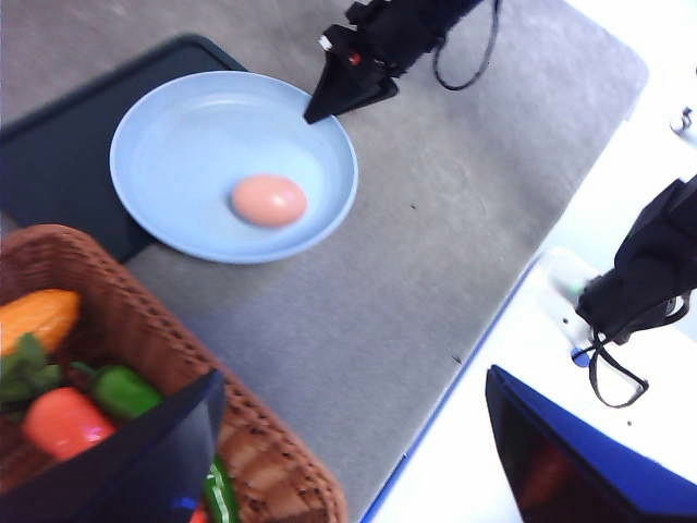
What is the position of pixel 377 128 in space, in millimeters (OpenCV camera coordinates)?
(17, -151, 562)

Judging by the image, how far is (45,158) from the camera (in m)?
0.433

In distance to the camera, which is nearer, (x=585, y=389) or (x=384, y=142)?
(x=585, y=389)

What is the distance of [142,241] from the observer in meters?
0.420

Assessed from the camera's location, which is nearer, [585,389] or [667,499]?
[667,499]

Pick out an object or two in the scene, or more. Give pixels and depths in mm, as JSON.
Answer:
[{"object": "brownish-pink egg", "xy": [269, 201], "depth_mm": 437}, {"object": "woven basket", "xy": [120, 317], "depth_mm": 349}, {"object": "light-blue plate", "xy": [185, 142], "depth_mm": 476}]

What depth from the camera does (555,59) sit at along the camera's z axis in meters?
0.717

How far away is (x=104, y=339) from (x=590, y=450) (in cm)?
36.6

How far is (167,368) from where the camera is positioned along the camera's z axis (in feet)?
1.126

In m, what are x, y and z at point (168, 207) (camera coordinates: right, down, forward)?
(-0.172, -0.047, 0.438)

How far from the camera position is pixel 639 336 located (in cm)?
50.9

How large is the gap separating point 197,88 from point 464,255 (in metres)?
0.315

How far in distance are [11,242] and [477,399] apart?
0.377 metres

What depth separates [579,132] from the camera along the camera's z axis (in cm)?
65.1

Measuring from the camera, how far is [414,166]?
0.548 meters

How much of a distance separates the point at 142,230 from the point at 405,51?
0.929ft

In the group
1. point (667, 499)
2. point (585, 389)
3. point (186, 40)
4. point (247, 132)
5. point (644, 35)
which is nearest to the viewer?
point (667, 499)

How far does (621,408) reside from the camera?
0.465 metres
